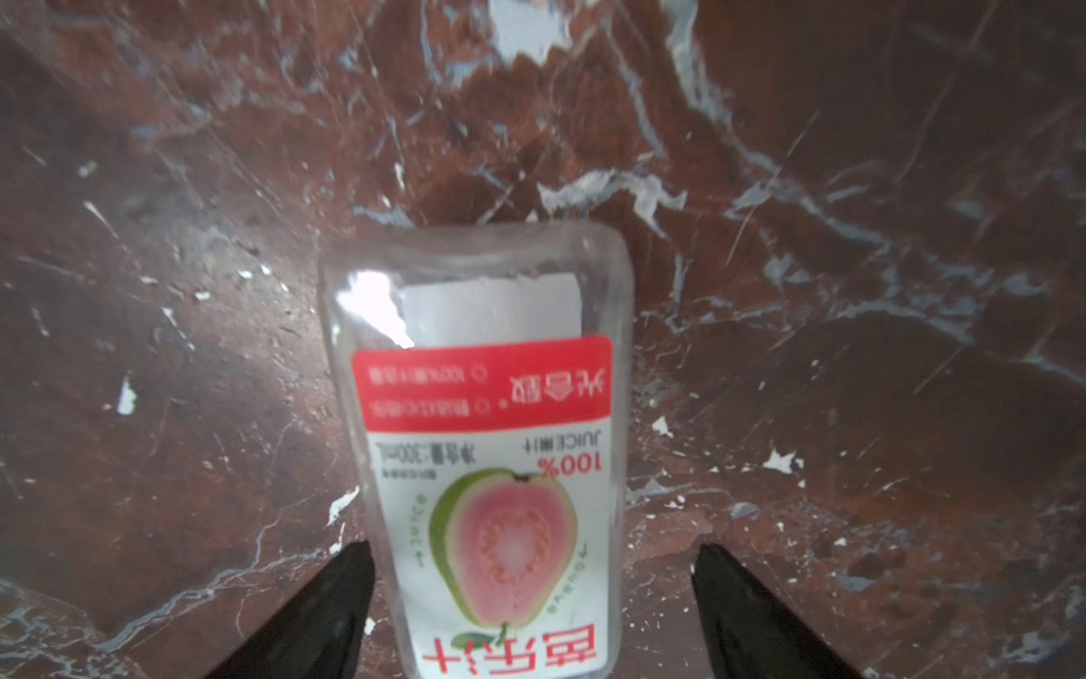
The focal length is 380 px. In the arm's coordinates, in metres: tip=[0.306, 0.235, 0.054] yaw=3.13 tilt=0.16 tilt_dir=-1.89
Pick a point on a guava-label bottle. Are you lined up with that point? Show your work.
Guava-label bottle: at (526, 583)
Going straight down, the gripper lands at: (524, 561)
Error right in the picture ≈ 0.000 m
Error up in the picture ≈ 0.001 m
Picture right, in the arm's axes = (cos(yaw), sin(yaw)) = (cos(3.13), sin(3.13)) = (-1.000, 0.012)
Picture up, in the arm's axes = (-sin(yaw), cos(yaw)) = (-0.012, -1.000)
Move = error right × picture right + error up × picture up = 0.000 × (-1.000, 0.012) + 0.001 × (-0.012, -1.000) = (0.000, -0.001) m
New position = tip + move = (0.306, 0.235) + (0.000, -0.001) = (0.306, 0.234) m
Distance to move = √(0.000² + (-0.001)²) = 0.001 m
Lined up (within 0.02 m)? 0.001 < 0.02, so yes
